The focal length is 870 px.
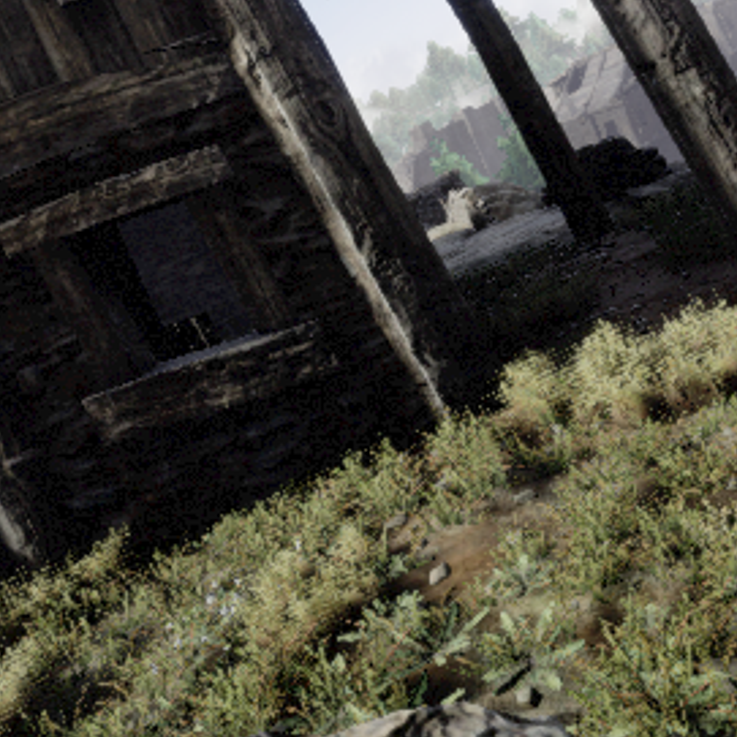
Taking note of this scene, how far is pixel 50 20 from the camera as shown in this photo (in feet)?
15.5

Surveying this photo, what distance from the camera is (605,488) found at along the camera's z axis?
334 cm

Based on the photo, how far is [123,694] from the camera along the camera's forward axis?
3.77 metres

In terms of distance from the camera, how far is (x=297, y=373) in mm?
4988

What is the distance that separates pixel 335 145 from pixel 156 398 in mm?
1748

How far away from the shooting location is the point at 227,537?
4.92m

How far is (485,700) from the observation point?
2704mm

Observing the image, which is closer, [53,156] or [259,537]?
[259,537]

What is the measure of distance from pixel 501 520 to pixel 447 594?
481 mm

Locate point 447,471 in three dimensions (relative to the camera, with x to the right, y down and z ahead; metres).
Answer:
(0.35, 0.42, 4.11)

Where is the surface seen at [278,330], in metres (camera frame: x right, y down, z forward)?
(-0.53, -0.26, 5.12)

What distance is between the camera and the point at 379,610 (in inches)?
131

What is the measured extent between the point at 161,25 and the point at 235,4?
0.47 metres

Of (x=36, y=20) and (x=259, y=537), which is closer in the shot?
(x=259, y=537)

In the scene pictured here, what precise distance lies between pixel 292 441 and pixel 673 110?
9.34ft

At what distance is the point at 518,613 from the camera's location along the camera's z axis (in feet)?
9.97

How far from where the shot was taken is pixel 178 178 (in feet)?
15.7

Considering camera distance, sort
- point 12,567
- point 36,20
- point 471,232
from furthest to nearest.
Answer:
1. point 471,232
2. point 12,567
3. point 36,20

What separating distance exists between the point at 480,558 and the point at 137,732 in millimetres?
1336

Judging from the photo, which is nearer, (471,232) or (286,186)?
(286,186)

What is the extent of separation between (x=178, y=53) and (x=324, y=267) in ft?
4.91

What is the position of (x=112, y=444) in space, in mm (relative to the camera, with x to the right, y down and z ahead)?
(-1467, 384, 5137)

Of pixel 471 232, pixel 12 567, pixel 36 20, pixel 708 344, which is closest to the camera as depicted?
pixel 708 344
